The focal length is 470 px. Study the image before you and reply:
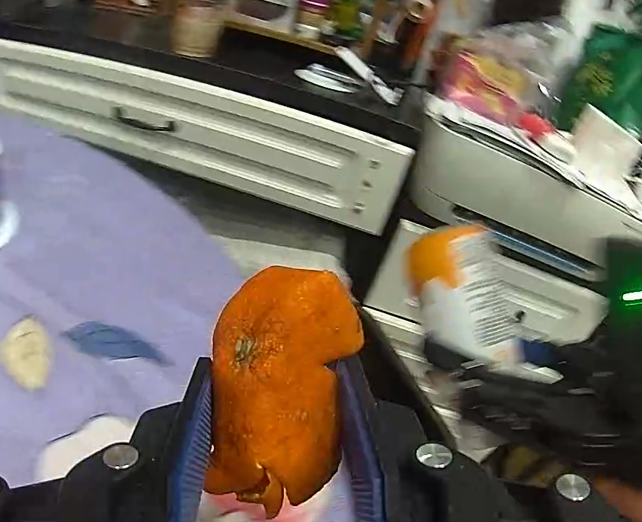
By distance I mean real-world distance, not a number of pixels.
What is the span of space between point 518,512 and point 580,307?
78.8cm

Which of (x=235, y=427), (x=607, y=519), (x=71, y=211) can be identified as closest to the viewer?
(x=607, y=519)

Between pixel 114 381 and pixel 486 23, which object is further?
pixel 486 23

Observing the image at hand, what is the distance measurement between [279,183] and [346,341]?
0.588 m

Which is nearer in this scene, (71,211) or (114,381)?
(114,381)

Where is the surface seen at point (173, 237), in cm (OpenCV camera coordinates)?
(-10.6, -1.7, 32.5)

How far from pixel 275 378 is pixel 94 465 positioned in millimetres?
49

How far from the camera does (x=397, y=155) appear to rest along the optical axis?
2.082ft

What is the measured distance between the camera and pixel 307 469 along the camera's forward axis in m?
0.104

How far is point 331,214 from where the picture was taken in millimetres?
700

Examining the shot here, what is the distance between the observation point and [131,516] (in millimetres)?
64

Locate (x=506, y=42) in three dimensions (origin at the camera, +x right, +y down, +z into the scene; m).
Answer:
(0.272, -0.308, 0.581)

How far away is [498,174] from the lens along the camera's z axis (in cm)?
59.4

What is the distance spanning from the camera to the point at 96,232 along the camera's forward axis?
0.987 ft

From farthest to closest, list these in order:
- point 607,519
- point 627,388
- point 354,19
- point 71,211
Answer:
1. point 354,19
2. point 71,211
3. point 627,388
4. point 607,519

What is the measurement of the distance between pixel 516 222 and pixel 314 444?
0.607m

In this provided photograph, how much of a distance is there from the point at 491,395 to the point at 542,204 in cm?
48.3

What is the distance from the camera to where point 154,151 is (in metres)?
0.684

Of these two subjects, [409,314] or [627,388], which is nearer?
[627,388]

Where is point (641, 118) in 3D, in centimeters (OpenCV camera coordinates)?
(66.7, -28.3, 76.3)

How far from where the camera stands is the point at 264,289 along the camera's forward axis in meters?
0.125

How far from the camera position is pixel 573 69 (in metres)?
0.877

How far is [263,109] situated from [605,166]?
0.509m
